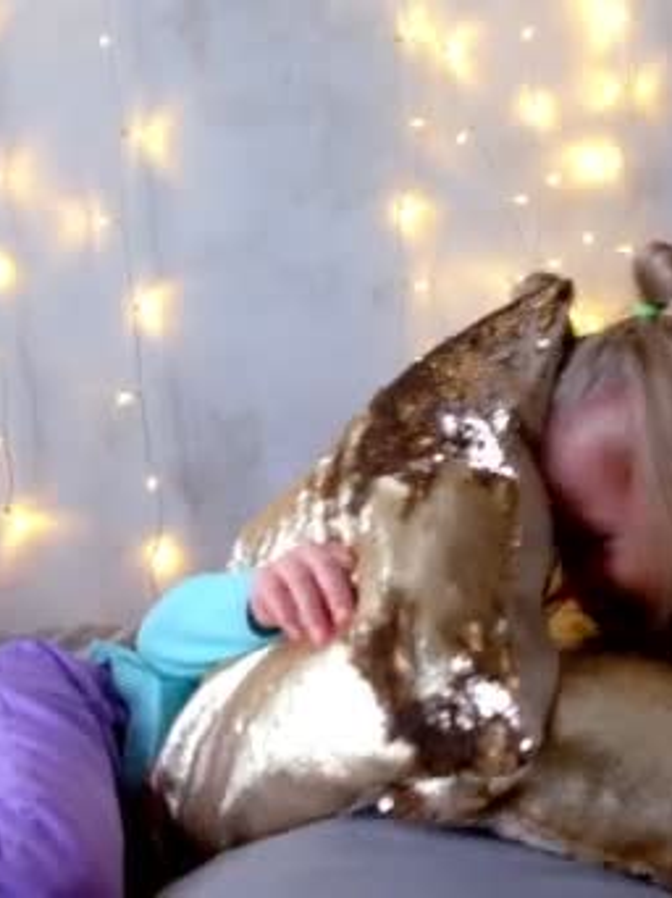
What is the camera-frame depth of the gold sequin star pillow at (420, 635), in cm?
106.5
